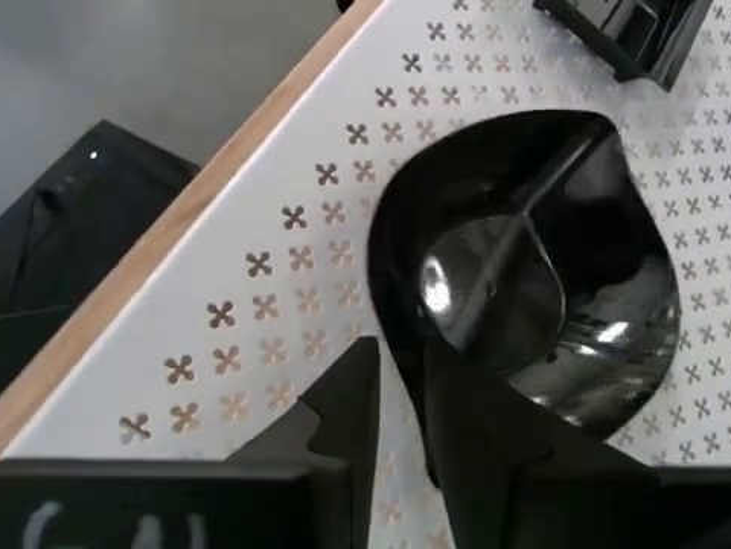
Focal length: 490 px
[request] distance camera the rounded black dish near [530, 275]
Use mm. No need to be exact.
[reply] 144
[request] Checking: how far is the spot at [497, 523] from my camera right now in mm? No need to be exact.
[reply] 66
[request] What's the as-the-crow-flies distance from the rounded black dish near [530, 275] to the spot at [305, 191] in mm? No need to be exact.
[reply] 69
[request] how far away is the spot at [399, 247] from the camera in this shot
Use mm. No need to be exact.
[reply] 129
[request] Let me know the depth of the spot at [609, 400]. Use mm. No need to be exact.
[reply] 130
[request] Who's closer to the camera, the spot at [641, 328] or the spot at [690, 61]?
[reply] spot at [641, 328]
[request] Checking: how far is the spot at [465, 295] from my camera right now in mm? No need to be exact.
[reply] 138
